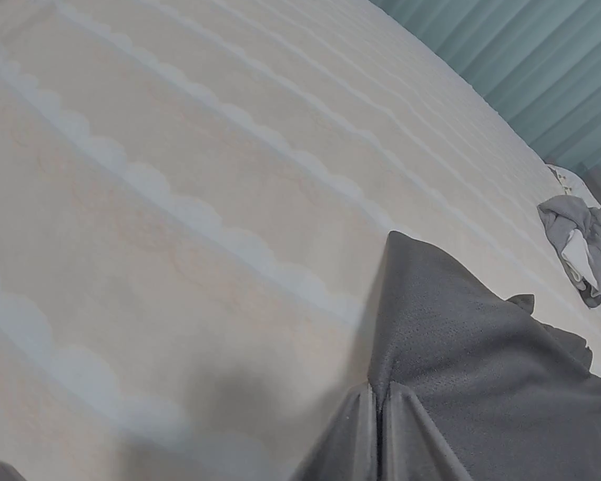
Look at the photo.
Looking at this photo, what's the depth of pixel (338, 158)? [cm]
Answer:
19.0
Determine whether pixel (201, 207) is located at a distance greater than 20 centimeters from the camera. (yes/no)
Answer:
No.
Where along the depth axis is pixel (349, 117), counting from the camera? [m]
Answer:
0.229
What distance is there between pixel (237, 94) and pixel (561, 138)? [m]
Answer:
1.811
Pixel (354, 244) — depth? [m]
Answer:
0.154
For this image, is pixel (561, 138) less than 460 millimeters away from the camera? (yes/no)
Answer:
No.
